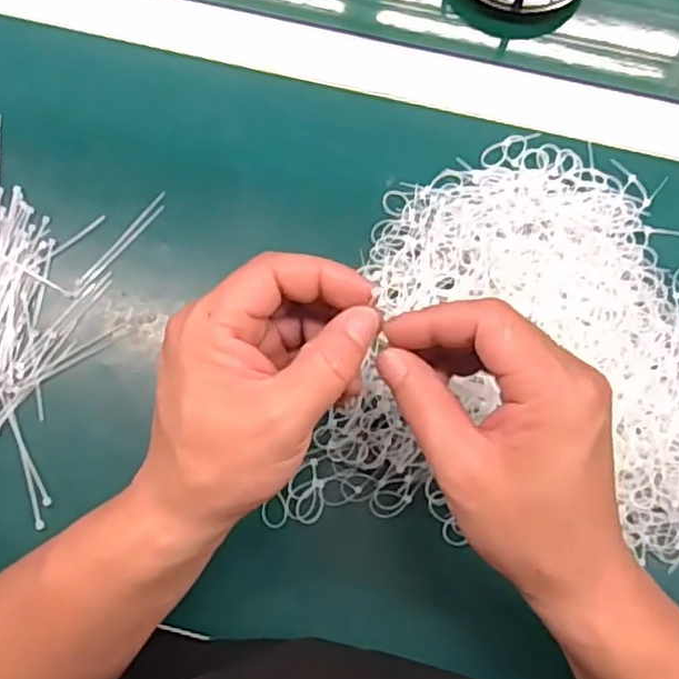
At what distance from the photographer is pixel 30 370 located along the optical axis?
41.1cm

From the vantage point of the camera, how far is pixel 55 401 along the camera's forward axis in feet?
1.34

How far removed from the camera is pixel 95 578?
284 mm

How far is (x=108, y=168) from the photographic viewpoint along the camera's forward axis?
17.57 inches

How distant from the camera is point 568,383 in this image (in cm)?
25.4

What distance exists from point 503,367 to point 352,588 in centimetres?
18.6

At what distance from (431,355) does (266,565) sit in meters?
0.17

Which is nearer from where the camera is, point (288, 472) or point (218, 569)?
point (288, 472)

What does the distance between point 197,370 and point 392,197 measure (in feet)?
0.69

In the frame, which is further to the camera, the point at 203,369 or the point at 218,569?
the point at 218,569

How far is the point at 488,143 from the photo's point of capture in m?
0.44

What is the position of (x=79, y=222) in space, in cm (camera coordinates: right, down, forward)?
(-16.4, -7.4, 43.2)

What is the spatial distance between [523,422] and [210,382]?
0.12 meters

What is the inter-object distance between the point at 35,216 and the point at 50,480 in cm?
16.5

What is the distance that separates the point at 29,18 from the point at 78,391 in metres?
0.27

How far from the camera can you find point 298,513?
0.39 meters

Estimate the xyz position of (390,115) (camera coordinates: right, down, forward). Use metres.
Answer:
(0.035, -0.152, 0.462)

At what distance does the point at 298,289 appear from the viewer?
11.26 inches

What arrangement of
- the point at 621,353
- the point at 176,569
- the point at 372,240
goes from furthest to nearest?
the point at 372,240
the point at 621,353
the point at 176,569

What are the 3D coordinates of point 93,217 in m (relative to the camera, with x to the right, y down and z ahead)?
(-0.156, -0.078, 0.435)

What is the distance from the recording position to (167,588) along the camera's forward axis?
0.31 metres

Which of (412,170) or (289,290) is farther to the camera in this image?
(412,170)

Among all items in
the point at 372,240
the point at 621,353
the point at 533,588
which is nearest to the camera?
the point at 533,588
